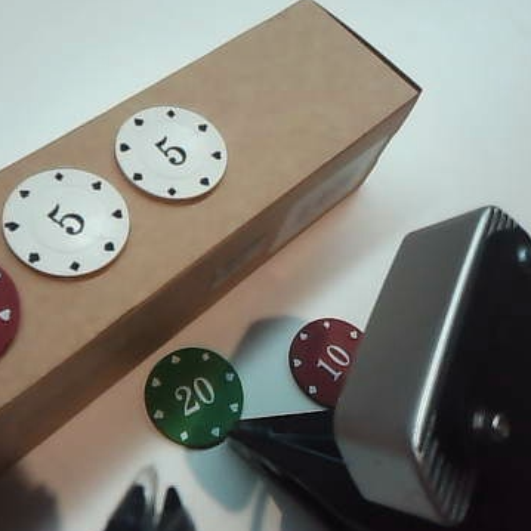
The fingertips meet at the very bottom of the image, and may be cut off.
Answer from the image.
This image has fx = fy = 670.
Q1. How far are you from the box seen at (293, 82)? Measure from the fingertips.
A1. roughly 19.6 cm

